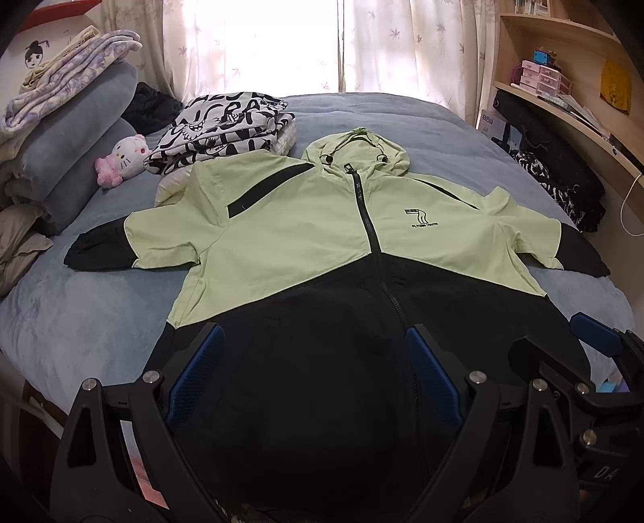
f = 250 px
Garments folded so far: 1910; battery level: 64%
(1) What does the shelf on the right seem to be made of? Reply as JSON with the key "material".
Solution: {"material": "wood"}
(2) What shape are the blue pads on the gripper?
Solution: They are long, narrow strips, roughly rectangular.
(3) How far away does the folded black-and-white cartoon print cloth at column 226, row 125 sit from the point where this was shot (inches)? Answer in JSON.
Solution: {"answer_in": 19.9}
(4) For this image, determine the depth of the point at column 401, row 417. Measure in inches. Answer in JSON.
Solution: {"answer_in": 7.6}
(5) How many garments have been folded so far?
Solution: 1910 garments
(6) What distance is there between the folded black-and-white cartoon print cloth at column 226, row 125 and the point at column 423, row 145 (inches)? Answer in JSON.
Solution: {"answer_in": 25.0}
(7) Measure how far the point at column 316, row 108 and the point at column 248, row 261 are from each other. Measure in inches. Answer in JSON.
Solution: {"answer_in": 38.7}
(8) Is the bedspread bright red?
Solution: No, it's grey-blue.
